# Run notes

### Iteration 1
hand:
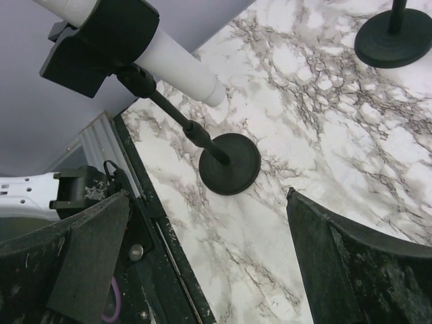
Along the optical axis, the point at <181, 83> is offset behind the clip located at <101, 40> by 2.5 inches.

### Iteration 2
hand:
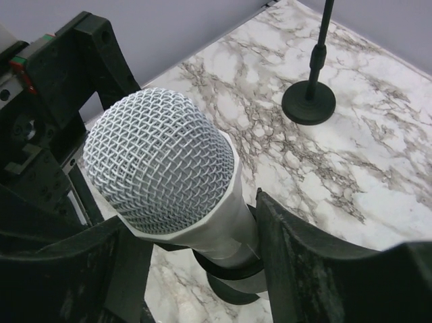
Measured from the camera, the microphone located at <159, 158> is 3.3 inches away.
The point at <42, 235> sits 5.2 inches from the camera.

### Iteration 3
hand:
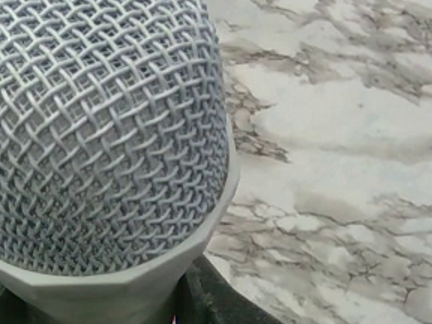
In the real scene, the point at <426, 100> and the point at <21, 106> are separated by 19.7 inches, point to point.

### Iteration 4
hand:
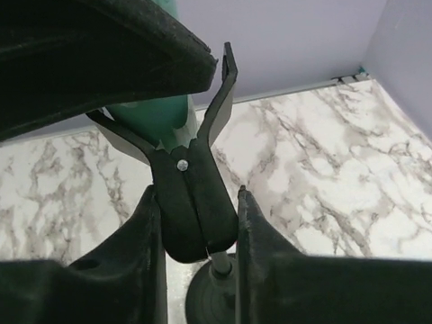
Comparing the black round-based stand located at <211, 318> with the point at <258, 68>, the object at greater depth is the point at <258, 68>.
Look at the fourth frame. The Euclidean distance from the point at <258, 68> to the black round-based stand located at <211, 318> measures 23.3 inches.

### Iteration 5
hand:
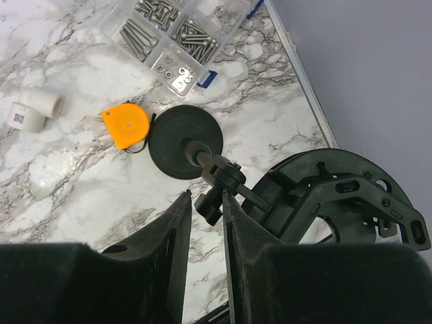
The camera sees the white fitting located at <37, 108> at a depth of 12.8 inches.
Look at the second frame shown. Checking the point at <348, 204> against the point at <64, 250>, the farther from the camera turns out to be the point at <348, 204>.
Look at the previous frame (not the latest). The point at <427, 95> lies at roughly 21.5 inches from the camera.
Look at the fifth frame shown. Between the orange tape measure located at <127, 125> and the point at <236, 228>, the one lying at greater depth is the orange tape measure located at <127, 125>.
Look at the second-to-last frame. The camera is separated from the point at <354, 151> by 21.0 inches.
